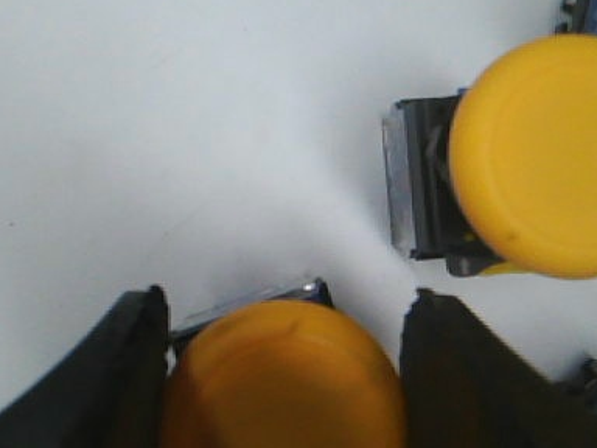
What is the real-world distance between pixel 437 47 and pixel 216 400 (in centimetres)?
11.6

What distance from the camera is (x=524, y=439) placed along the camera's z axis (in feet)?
0.267

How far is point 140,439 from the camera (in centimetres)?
10.9

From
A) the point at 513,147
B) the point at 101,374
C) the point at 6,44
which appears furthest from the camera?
the point at 6,44

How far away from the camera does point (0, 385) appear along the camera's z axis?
0.182 metres

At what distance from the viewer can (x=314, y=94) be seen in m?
0.191

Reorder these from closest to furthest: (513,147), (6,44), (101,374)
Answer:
1. (101,374)
2. (513,147)
3. (6,44)

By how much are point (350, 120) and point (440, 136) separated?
4.6 centimetres

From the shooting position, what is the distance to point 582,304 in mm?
197

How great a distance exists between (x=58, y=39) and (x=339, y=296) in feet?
0.308

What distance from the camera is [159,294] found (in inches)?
5.06

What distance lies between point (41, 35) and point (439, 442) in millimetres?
135

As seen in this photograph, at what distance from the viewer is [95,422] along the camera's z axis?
0.085 meters

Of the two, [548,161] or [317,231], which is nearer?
[548,161]

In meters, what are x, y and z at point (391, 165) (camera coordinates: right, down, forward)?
(0.023, -0.014, 0.187)

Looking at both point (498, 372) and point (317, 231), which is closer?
point (498, 372)

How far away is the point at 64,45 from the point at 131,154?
0.031 m

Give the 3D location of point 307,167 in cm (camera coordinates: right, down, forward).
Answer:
(0.2, -1.4, 19.0)

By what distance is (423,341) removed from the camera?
0.118m

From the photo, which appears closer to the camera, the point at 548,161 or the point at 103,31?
the point at 548,161

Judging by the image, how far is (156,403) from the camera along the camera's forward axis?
0.391 feet

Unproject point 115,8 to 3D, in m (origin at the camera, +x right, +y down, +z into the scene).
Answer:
(-0.045, -0.054, 0.186)
